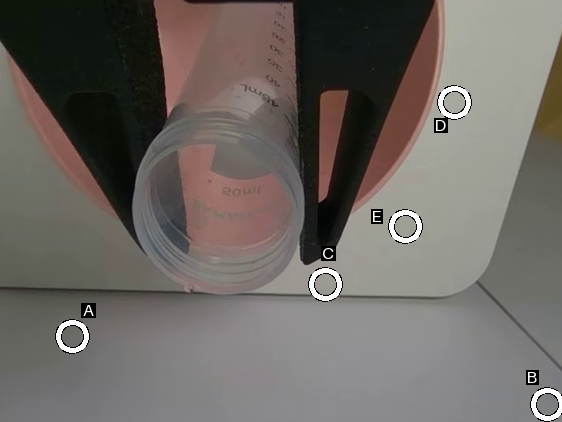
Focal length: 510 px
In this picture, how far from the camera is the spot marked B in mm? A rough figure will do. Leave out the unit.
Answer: 237
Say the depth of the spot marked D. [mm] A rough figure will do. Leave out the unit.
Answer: 280
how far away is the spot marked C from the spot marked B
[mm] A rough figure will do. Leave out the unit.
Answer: 131
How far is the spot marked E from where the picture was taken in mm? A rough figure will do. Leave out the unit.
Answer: 302
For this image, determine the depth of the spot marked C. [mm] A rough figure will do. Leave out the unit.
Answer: 307
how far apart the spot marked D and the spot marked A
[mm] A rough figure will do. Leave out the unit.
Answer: 233
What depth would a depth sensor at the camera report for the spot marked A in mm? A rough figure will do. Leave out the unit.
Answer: 246
